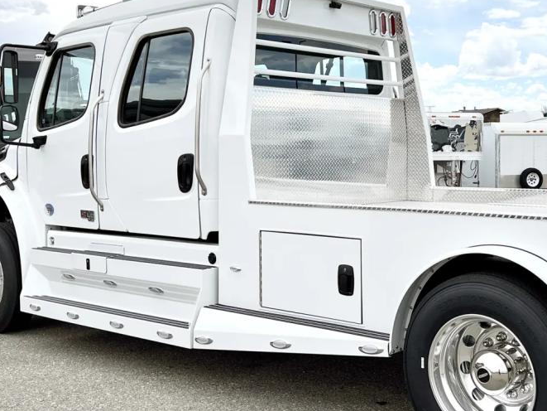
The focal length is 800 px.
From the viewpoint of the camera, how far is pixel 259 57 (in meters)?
5.06

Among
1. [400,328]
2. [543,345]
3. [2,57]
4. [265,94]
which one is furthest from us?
[2,57]

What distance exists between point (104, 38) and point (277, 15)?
1.49 meters

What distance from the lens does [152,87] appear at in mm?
5410

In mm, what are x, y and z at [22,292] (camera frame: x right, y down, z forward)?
(-1888, 648, 6405)

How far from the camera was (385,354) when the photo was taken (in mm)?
3892

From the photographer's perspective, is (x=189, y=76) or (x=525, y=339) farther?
(x=189, y=76)

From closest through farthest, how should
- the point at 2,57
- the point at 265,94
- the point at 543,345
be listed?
the point at 543,345 < the point at 265,94 < the point at 2,57

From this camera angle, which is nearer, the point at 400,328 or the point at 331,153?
the point at 400,328

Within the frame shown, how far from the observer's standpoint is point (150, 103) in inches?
213

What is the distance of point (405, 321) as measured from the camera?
3.94m

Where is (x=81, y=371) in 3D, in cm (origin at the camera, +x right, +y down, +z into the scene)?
(-129, 112, 572)

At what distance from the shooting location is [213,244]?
5.01 m

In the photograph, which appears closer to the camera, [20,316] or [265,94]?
[265,94]

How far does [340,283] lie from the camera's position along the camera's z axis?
4132 millimetres

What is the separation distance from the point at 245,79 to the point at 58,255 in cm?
221

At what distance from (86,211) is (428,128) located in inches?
100

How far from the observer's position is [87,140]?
5.87 meters

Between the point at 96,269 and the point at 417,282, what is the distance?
2768 mm

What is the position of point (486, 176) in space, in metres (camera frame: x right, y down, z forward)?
(5.76, -0.76, 21.22)

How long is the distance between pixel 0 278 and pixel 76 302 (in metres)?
1.07

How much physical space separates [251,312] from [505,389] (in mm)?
1625

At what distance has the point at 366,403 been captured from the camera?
15.4ft
